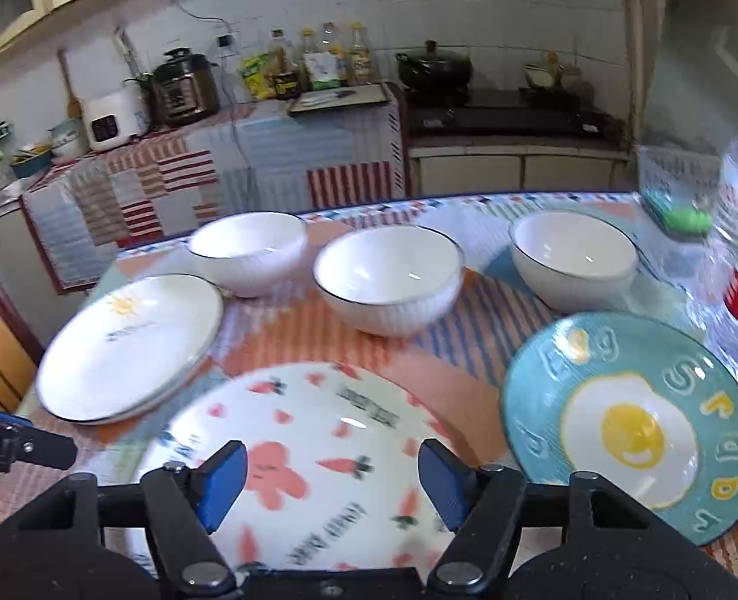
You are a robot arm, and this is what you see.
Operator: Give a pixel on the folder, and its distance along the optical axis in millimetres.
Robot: folder not found
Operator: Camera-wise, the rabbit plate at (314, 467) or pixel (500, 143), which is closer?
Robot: the rabbit plate at (314, 467)
